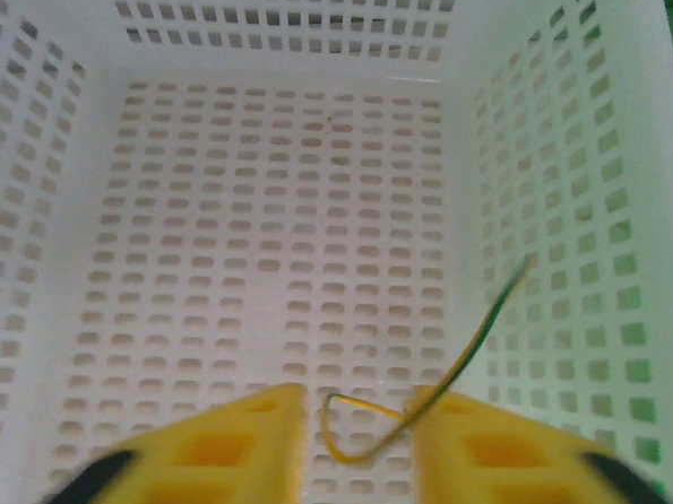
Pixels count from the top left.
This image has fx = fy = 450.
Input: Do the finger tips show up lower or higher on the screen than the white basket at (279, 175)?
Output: lower
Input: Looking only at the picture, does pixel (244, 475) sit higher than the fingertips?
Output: no
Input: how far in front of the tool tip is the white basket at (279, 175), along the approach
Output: 14.7cm
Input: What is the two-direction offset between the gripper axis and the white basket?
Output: left by 3.9cm, up by 0.5cm
